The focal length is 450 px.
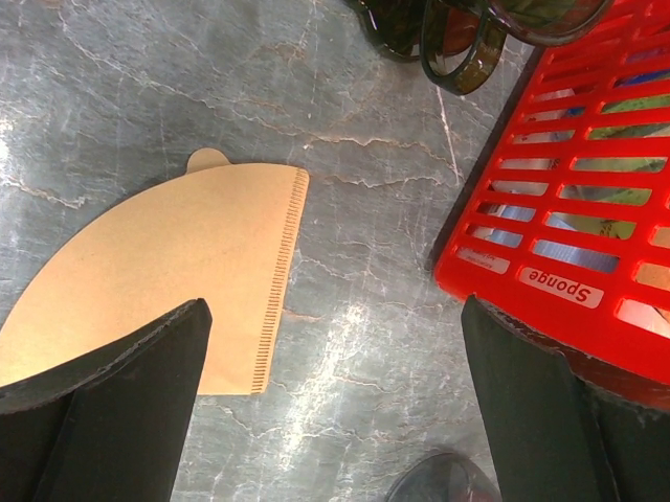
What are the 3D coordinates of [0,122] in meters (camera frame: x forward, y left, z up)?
(0.161, 0.119, 0.046)

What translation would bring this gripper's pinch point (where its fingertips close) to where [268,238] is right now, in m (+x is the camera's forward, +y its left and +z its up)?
(0.068, 0.032, 0.025)

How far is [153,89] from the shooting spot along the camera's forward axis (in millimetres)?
183

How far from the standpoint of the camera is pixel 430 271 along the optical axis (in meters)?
0.27

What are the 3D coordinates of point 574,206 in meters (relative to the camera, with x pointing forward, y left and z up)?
(0.195, -0.105, 0.019)

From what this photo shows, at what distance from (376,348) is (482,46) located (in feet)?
0.55

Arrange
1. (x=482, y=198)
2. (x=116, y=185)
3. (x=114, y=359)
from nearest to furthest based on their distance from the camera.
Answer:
(x=114, y=359) → (x=116, y=185) → (x=482, y=198)

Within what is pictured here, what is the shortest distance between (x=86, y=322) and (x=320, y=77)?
150mm

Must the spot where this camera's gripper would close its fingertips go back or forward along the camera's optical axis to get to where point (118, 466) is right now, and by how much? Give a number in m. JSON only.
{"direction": "back", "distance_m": 0.062}

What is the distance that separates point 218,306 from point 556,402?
159 millimetres

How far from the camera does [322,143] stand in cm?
22.3

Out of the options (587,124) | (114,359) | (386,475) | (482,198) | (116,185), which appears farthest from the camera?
(386,475)

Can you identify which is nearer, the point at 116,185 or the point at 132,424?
the point at 132,424

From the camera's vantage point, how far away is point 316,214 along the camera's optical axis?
0.23 m

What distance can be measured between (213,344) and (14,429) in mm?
156

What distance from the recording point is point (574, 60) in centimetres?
24.4

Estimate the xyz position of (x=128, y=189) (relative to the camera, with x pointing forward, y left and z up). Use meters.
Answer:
(0.185, 0.084, 0.025)

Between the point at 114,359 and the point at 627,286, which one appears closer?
the point at 114,359

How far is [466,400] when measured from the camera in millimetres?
311

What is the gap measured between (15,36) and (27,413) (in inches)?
6.05

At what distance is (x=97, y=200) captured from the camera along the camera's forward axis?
180 mm

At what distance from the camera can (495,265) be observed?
224 mm

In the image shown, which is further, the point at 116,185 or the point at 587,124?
the point at 587,124

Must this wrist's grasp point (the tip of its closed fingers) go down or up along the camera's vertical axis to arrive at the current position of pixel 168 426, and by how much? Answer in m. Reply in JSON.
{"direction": "down", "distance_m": 0.025}

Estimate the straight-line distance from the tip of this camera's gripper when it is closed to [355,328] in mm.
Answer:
108

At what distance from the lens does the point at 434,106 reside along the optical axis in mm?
251

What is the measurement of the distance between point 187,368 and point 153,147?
0.334 ft
